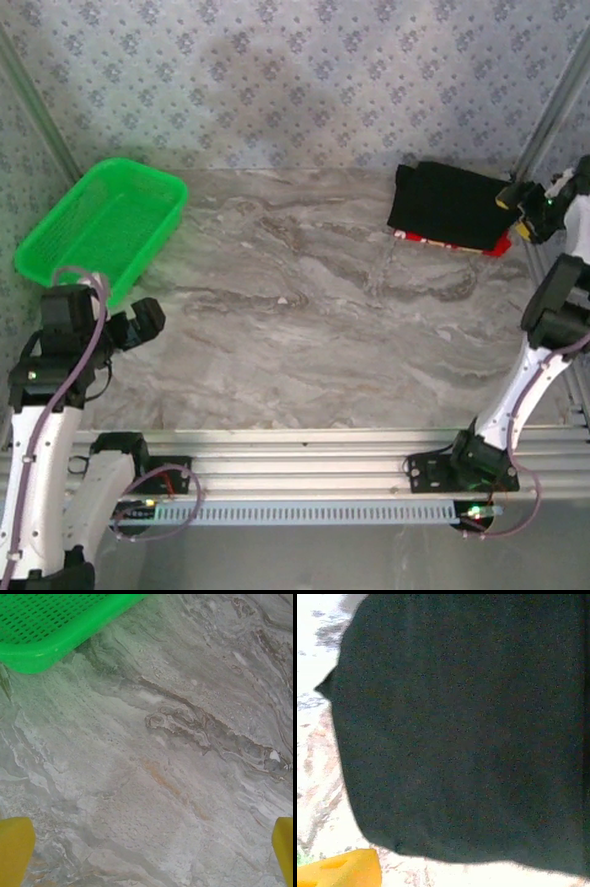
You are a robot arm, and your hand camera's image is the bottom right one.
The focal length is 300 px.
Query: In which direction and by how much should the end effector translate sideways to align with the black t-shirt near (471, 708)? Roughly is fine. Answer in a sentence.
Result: The lateral move that lines the hand up with the black t-shirt near (471, 708) is 0.01 m left.
